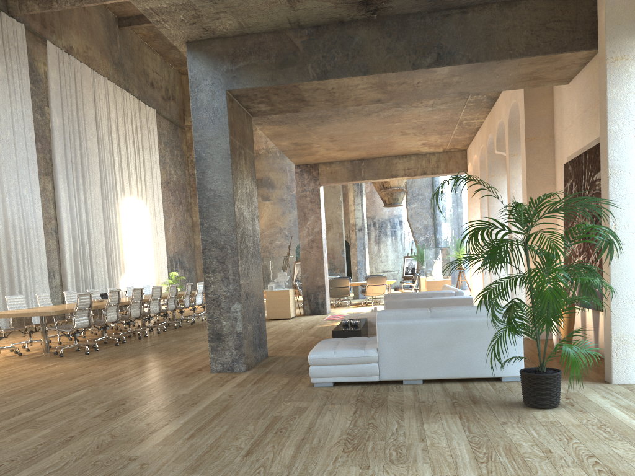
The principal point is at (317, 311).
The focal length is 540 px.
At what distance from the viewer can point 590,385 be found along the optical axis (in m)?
4.78

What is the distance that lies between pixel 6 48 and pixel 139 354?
11533mm

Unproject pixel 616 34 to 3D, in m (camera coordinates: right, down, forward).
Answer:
(2.50, -2.32, 4.56)

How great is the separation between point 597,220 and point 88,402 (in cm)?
555

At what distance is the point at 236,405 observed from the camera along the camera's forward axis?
4829mm

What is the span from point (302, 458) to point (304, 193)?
11235 millimetres

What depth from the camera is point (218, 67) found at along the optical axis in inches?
245

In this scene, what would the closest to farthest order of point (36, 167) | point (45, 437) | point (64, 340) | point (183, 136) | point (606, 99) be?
point (45, 437) → point (606, 99) → point (64, 340) → point (36, 167) → point (183, 136)

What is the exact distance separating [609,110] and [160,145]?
76.6 ft

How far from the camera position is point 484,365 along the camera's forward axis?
5145mm

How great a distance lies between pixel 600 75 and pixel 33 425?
223 inches

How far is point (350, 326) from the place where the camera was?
731cm

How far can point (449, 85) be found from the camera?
650cm

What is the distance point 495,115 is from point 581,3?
3.82 metres

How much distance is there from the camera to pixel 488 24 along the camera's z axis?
5779 mm

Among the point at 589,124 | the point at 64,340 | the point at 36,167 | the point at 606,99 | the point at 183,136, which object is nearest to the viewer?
the point at 606,99

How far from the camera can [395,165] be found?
44.3 feet

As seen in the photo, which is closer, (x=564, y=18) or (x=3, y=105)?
(x=564, y=18)

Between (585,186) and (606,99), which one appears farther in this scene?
(585,186)

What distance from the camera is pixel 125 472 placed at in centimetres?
330

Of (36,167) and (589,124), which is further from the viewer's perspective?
(36,167)

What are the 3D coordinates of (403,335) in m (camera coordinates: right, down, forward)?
(0.82, 0.23, 5.23)

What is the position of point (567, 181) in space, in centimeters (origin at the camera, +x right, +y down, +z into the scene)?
(311, -162, 678)
